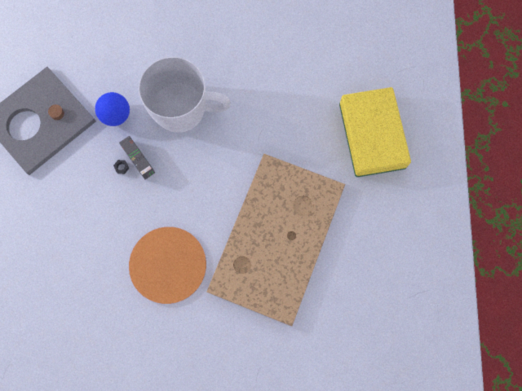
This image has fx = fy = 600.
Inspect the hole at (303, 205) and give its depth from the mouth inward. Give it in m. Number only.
0.003

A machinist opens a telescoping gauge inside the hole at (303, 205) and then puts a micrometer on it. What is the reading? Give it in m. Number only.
0.025

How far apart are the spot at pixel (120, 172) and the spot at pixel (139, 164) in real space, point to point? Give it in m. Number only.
0.030

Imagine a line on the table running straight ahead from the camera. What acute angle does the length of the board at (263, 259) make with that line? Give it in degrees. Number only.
20

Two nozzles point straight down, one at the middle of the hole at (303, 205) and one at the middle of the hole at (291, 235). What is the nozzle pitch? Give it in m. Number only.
0.040

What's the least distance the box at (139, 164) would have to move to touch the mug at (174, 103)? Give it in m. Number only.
0.036

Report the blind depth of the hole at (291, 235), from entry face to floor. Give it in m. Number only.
0.005

